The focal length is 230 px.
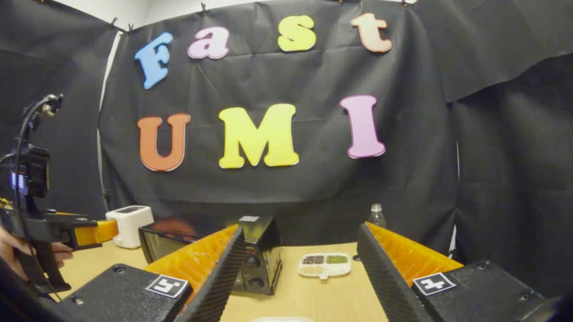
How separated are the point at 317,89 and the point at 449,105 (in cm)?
64.3

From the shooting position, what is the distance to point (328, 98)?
966 millimetres

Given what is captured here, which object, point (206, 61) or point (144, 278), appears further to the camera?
point (206, 61)

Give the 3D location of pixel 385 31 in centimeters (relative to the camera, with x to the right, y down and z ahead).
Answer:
(52.3, -76.3, 94.0)

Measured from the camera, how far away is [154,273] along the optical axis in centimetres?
8.1

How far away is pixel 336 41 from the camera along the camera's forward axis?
97.4 centimetres

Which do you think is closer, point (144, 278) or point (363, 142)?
point (144, 278)

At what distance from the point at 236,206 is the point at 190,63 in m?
0.85

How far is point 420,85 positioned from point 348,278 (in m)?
0.97

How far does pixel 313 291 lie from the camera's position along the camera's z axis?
19.88 inches

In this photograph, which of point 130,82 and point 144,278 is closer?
point 144,278

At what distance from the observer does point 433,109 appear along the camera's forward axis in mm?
870

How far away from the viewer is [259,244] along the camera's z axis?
0.48m

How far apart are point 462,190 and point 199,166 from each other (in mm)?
1187

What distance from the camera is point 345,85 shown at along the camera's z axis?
95.7cm

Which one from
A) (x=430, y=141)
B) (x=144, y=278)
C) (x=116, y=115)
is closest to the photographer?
(x=144, y=278)

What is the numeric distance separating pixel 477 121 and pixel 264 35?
1104 mm

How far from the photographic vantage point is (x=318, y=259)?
2.170 feet

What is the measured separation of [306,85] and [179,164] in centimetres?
73.3

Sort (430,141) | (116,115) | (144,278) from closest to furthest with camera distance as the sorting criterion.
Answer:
(144,278) → (430,141) → (116,115)

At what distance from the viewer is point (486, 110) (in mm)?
592

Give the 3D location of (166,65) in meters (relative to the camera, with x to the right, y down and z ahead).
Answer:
(-0.677, -0.578, 1.035)

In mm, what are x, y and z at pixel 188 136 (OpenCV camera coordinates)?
(-464, -122, 1007)
